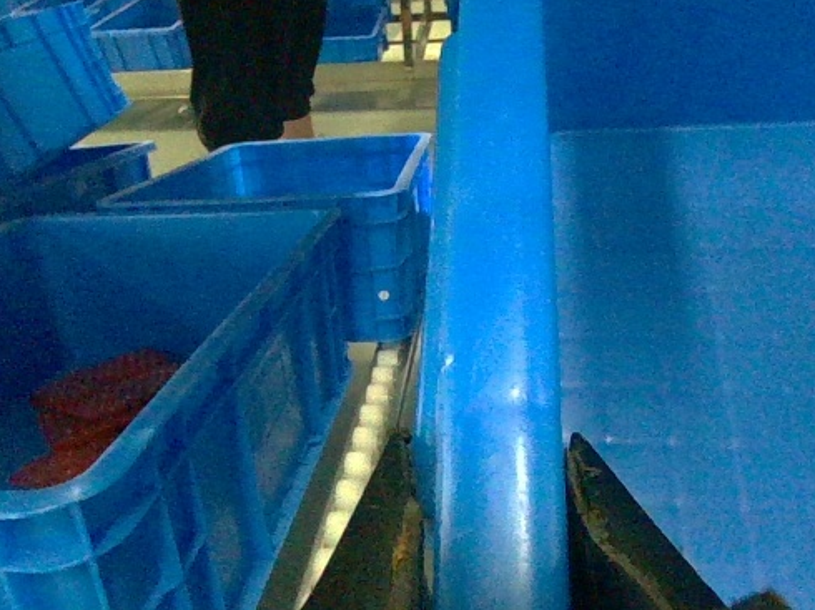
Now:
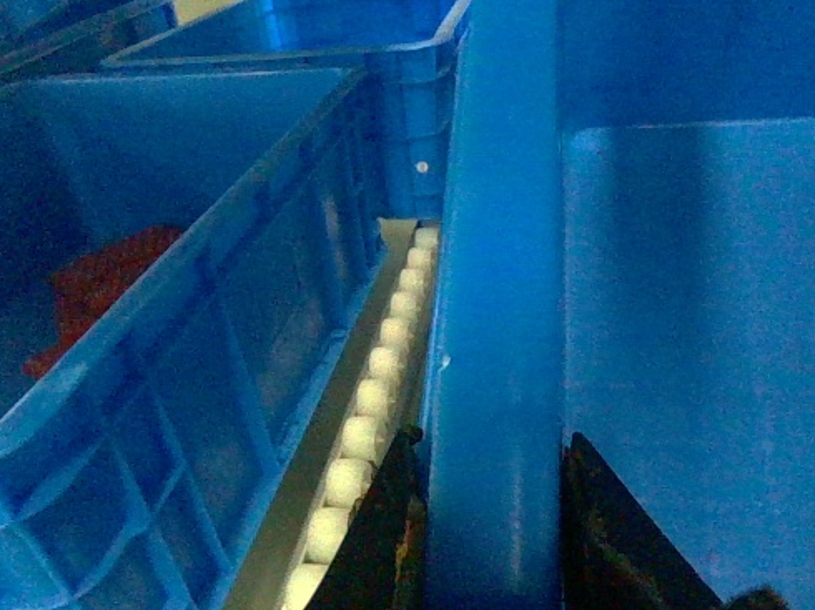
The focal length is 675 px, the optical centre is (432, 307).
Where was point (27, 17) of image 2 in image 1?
[23, 165]
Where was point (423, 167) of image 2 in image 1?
[384, 295]
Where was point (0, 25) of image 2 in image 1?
[0, 172]
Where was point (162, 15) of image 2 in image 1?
[138, 166]
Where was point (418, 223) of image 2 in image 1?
[379, 345]
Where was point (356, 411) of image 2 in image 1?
[335, 506]
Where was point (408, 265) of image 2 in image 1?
[372, 381]
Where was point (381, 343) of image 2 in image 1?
[353, 448]
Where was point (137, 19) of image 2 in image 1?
[116, 169]
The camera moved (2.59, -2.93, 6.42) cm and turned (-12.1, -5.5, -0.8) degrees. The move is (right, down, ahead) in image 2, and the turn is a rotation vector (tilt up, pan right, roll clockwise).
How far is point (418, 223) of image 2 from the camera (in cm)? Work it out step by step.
Match in image 1: (379, 345)
Lens distortion: small
With the camera's turn undone = (379, 345) rotated by (12.1, 5.5, 0.8) degrees = (444, 201)
Disparity in x = 444 - 418 = 26 px
Pixels from centre = 444 - 432 = 12 px
Depth = (focal length * move right - pixels from centre * move ahead) / disparity = (675 * 2.59 - 12 * 6.42) / 26 = (1748.25 - 77.04) / 26 = 1671.21 / 26 = 64.3 cm
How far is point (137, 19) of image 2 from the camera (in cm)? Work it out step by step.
Match in image 1: (116, 169)
Lens distortion: small
With the camera's turn undone = (116, 169) rotated by (12.1, 5.5, 0.8) degrees = (177, 16)
Disparity in x = 177 - 137 = 40 px
Pixels from centre = 177 - 432 = -255 px
Depth = (focal length * move right - pixels from centre * move ahead) / disparity = (675 * 2.59 - (-255) * 6.42) / 40 = (1748.25 - (-1637.1)) / 40 = 3385.35 / 40 = 84.6 cm
